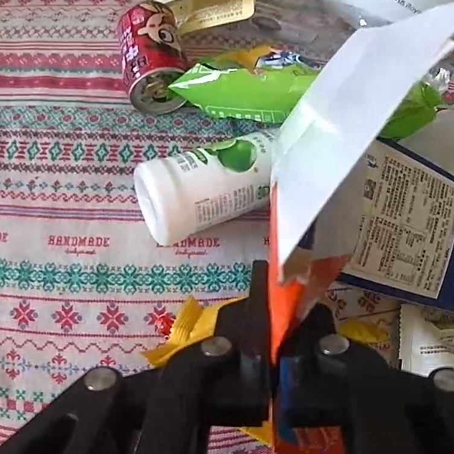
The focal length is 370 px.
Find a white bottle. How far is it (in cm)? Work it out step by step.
Location: (200, 186)
Edge pixels: (203, 147), (224, 222)
Apparent span = √((224 − 203)² + (222 − 147)²) = 78 px
Real span ≈ 4.5 cm
Distance from the camera = focal length × real span / apparent span = 370 × 4.5 / 78 = 21.3 cm
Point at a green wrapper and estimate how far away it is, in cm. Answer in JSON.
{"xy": [242, 90], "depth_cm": 22.0}
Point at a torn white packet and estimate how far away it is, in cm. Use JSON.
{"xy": [452, 342], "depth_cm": 21.8}
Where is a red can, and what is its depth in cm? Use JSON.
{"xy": [147, 54], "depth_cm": 23.4}
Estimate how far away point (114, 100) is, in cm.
26.3
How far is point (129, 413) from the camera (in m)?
0.07
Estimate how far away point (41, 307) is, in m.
0.17
